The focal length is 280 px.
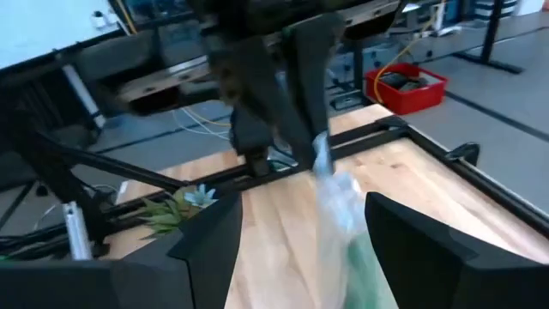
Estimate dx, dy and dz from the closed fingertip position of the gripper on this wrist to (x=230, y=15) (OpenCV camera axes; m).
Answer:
(-0.034, -0.086, 0.024)

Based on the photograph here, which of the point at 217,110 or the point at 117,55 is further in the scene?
the point at 217,110

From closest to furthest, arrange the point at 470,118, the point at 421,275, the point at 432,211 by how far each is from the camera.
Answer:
1. the point at 421,275
2. the point at 432,211
3. the point at 470,118

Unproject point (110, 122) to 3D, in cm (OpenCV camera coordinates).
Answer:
(-189.2, -37.8, 307.7)

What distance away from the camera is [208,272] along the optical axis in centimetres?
7.1

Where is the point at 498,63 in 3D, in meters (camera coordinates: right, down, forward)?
(2.160, -0.909, 2.711)

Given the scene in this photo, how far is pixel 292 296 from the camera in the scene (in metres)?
0.410

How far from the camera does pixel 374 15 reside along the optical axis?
0.576 feet

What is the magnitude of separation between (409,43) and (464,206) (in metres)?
3.233

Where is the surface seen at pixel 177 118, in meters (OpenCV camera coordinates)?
(-1.051, -0.394, 2.864)

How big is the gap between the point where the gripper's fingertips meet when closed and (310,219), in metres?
0.430

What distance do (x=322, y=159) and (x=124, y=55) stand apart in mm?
109

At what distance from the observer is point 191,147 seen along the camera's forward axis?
2343 mm

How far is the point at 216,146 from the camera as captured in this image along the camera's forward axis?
2.269 m

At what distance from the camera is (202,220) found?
8.0 cm

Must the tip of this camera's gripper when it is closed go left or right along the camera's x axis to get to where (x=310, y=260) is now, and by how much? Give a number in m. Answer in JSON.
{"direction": "right", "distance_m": 0.041}

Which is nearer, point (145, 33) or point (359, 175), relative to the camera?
point (145, 33)

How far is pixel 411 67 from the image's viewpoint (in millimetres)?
2516

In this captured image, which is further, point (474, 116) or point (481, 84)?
point (481, 84)

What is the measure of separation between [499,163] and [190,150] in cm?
217.0

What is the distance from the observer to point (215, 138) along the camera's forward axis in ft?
7.805

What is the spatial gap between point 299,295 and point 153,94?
14.23 inches

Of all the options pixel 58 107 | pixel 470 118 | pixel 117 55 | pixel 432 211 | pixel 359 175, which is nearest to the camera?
pixel 117 55

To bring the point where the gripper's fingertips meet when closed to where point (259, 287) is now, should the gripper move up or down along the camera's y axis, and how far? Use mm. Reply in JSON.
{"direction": "down", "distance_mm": 187}

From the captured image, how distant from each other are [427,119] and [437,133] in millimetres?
210

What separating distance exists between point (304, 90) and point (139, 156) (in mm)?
2538

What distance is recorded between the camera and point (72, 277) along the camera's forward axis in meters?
0.035
